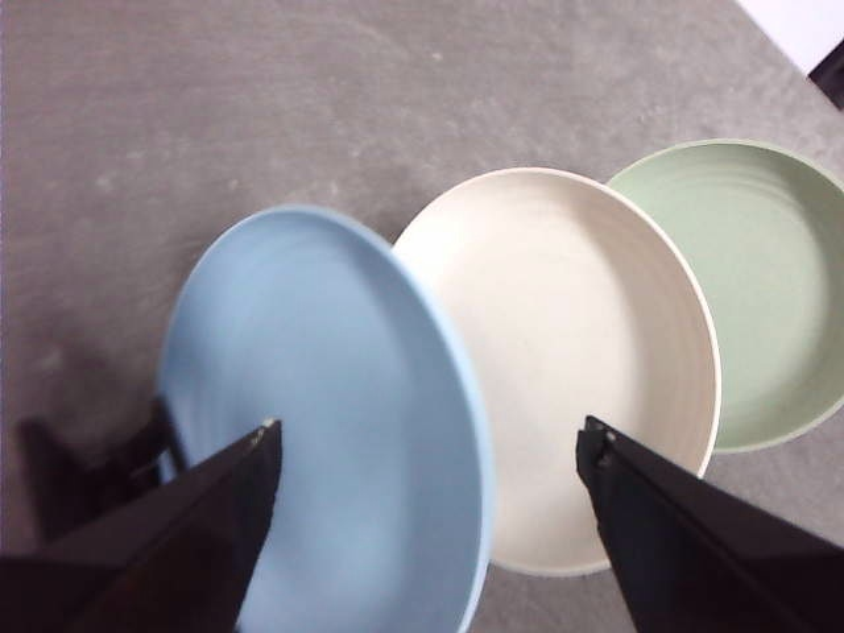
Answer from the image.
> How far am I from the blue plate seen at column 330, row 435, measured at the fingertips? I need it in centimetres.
~11 centimetres
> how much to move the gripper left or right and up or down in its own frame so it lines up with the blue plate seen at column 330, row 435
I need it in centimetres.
left: 4 centimetres, down: 6 centimetres
